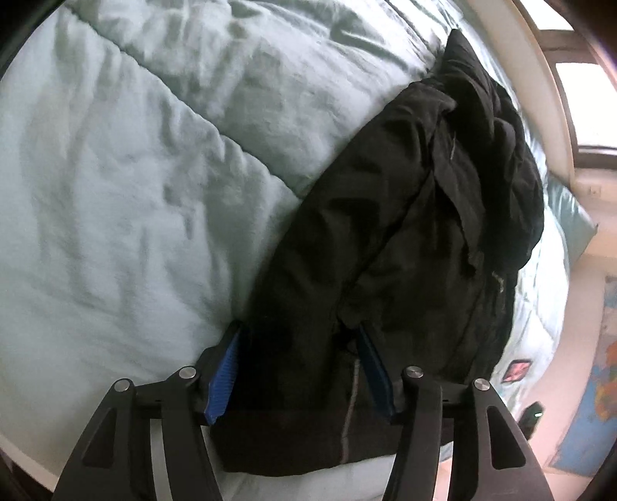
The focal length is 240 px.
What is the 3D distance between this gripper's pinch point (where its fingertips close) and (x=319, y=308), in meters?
0.02

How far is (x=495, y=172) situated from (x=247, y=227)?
0.30 metres

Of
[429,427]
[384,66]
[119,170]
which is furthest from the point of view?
[384,66]

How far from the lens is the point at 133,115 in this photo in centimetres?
8.4

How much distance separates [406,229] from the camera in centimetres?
15.2

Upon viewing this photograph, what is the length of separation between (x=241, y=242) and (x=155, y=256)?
0.143ft

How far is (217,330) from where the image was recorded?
0.11 metres

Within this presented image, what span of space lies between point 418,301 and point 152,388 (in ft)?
0.60

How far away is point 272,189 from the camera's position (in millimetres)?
122

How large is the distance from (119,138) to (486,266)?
0.40m

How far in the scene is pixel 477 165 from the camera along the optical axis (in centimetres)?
22.5

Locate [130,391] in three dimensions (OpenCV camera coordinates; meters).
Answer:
(-0.061, 0.046, 0.058)

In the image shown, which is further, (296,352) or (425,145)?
(425,145)

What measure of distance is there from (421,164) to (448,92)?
6.03 inches

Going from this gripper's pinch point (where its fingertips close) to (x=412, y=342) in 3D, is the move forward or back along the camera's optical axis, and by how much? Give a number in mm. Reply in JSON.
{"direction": "forward", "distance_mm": 48}

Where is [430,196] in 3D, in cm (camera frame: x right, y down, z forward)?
(9.3, -4.8, 15.6)

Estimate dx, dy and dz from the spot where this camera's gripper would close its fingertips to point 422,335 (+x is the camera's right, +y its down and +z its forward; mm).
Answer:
(103, 30, 55)

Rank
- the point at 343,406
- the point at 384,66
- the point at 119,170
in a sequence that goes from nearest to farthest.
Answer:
the point at 119,170, the point at 343,406, the point at 384,66

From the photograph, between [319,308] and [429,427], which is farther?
[319,308]

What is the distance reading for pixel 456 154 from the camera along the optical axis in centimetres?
20.7

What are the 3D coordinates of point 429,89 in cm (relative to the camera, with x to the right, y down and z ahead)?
(11.5, -16.0, 15.9)

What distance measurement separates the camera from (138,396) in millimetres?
60

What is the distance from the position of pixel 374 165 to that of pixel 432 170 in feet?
0.20

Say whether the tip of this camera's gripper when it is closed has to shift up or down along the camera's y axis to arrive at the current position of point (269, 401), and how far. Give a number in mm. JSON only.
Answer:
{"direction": "down", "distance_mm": 34}

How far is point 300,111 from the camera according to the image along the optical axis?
12.7cm

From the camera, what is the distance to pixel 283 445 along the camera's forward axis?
97 millimetres

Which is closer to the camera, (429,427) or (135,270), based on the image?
(429,427)
